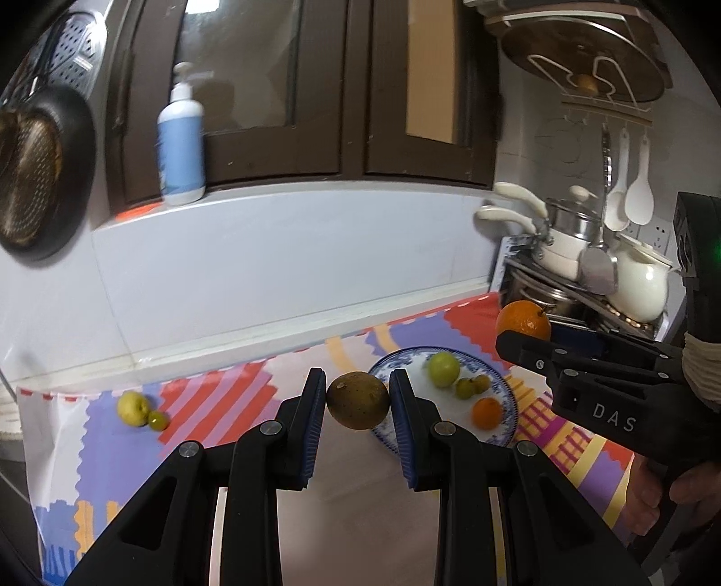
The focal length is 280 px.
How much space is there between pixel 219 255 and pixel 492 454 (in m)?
0.347

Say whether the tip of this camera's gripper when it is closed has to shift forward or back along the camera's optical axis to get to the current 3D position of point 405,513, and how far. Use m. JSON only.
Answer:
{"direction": "forward", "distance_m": 0.086}

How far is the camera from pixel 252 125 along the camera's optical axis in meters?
0.316

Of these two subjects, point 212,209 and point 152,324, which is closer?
point 212,209

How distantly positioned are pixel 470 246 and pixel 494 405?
33.7cm

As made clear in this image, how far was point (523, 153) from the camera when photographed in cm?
47.4

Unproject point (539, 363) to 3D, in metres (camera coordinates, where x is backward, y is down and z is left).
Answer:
(-0.115, 0.028, -0.091)

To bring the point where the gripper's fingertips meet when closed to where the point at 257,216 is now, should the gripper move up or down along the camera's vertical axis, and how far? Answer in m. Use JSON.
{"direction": "up", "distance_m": 0.147}

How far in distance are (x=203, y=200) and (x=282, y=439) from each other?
318 mm

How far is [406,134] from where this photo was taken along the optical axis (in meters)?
0.417

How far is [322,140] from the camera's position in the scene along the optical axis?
1.201 ft

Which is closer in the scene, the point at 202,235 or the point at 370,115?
the point at 202,235

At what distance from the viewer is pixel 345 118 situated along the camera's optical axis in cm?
36.2

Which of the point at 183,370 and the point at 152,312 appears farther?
the point at 183,370

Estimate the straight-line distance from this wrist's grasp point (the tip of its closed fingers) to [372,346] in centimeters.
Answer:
32.5

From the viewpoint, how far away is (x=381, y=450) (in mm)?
286

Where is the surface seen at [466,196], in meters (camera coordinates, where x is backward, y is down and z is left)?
(-0.456, -0.203, -0.201)

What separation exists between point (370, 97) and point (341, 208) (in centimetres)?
21.1

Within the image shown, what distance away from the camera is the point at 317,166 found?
383 mm

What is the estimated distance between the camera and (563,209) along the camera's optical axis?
40.6 cm

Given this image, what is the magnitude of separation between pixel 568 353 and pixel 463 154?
1.735 feet

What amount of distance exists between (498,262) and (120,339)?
2.327 ft

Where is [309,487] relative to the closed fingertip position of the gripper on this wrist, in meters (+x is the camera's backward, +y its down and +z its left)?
(-0.111, 0.153, 0.050)

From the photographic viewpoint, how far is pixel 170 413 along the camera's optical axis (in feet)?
0.971

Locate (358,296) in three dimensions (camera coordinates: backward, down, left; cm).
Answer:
(-45.3, -1.6, -0.2)
